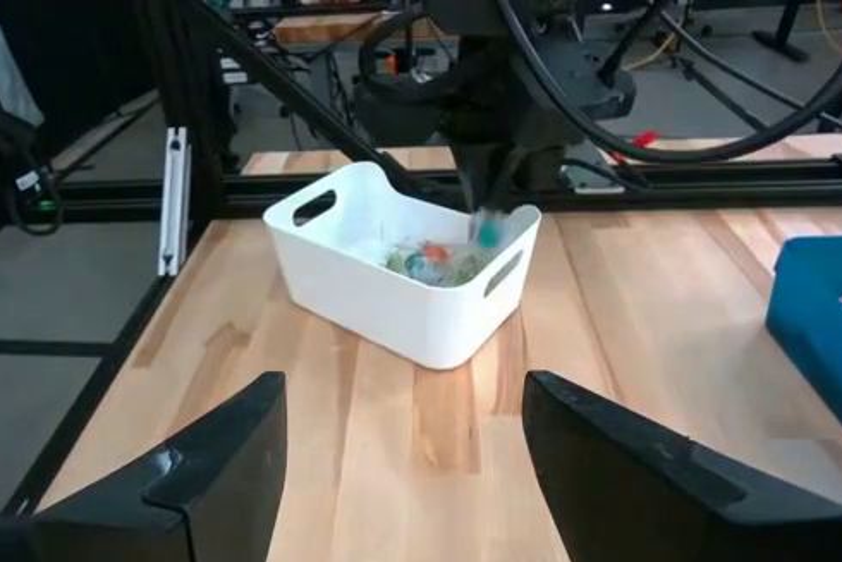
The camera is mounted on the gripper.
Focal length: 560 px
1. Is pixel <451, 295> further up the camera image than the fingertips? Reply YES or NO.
YES.
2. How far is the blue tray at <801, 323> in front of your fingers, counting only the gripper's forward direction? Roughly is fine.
Roughly 258 millimeters.
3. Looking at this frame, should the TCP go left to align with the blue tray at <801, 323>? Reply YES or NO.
NO.
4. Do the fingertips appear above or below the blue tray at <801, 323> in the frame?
Below.
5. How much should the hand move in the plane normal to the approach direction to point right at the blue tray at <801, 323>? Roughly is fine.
Right: 286 millimeters / down: 90 millimeters.
